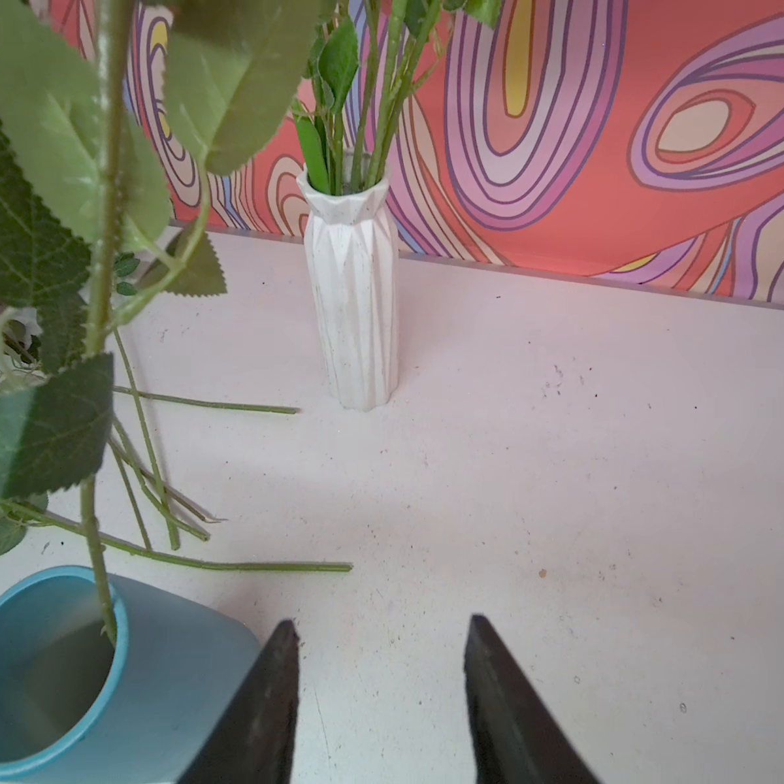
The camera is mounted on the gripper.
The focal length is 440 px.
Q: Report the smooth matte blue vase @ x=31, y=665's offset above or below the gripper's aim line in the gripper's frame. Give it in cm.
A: 12 down
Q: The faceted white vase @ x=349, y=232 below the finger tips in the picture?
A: no
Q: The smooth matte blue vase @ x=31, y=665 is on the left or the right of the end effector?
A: left
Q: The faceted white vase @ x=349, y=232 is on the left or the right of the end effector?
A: left
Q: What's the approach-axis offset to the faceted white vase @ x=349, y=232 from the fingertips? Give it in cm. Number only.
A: 29
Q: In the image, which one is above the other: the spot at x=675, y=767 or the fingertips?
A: the fingertips
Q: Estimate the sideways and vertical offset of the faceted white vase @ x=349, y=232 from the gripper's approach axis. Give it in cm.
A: 3 left; 4 up
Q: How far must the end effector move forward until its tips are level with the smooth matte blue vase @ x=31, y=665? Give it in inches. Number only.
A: 3
